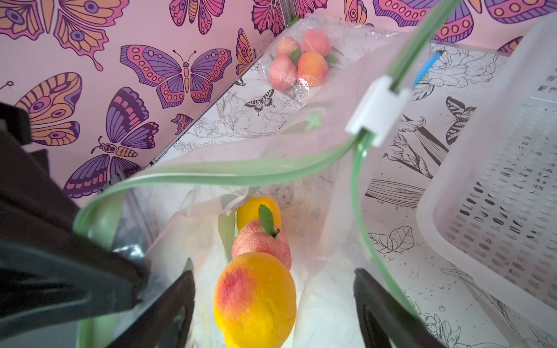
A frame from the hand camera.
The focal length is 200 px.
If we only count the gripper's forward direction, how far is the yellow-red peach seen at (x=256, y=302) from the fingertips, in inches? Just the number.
0.9
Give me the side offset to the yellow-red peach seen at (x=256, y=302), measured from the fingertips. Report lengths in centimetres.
left by 1.3
